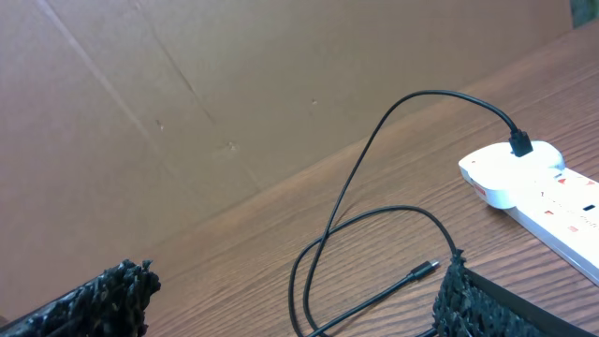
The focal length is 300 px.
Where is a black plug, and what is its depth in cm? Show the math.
Location: (520, 143)
Endpoints: (515, 131), (524, 154)
Span in pixels = √((524 - 515)² + (154 - 131)²) = 25 px
Physical span ≈ 2.3 cm
Depth = focal length × physical span / span in pixels = 300 × 2.3 / 25 = 27.6 cm
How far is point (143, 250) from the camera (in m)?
0.738
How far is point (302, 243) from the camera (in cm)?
43.4
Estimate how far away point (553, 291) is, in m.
0.225
